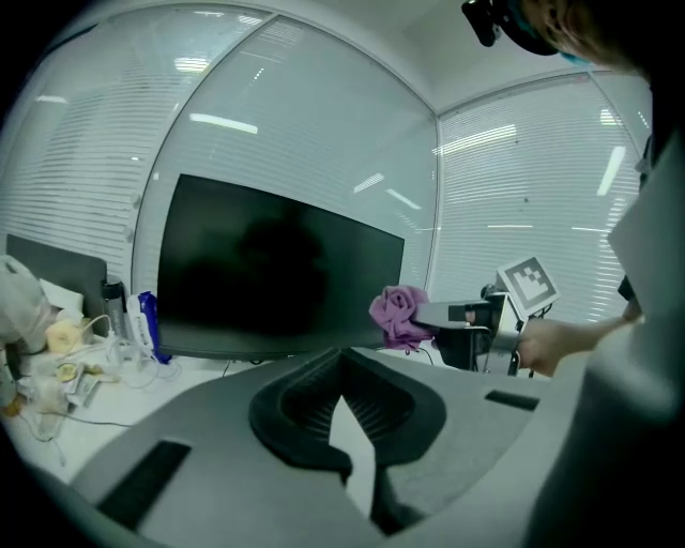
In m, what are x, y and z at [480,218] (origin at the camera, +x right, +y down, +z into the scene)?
(0.730, -0.290, 0.691)

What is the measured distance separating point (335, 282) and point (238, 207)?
274 mm

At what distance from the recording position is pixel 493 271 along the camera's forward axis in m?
0.628

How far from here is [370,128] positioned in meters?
0.593

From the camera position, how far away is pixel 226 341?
0.279 metres

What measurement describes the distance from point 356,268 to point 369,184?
41.7cm

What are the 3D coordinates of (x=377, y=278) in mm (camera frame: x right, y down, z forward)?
(99, 17, 467)

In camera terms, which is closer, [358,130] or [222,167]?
[222,167]

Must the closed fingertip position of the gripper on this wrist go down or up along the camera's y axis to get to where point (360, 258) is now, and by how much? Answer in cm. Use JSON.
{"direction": "up", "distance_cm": 9.3}

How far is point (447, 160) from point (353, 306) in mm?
1134

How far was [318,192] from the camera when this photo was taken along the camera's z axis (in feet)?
1.710

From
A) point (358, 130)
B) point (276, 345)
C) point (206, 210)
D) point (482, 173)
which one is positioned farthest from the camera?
point (482, 173)

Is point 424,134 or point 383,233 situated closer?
point 383,233

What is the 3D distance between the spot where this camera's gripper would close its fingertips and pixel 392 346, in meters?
0.141

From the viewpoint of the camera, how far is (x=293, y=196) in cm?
48.2

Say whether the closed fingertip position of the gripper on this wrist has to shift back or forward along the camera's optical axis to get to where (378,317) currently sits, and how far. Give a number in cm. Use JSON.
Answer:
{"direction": "forward", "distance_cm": 10.5}

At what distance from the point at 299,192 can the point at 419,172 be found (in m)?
0.714

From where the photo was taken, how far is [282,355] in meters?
0.342

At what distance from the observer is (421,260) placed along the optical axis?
2.798 feet

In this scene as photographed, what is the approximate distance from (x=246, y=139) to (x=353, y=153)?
1.314ft

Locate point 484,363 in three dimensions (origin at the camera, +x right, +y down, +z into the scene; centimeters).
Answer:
(16.4, 10.6, 13.9)

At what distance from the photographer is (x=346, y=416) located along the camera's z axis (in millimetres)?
308

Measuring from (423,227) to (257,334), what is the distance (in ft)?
2.980

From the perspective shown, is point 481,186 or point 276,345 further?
point 481,186

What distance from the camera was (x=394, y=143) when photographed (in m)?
0.672

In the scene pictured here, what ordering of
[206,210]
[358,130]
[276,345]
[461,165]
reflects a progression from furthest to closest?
[461,165]
[358,130]
[276,345]
[206,210]

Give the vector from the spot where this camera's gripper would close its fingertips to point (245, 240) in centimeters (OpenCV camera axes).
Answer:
(-20.3, -11.8, 17.9)
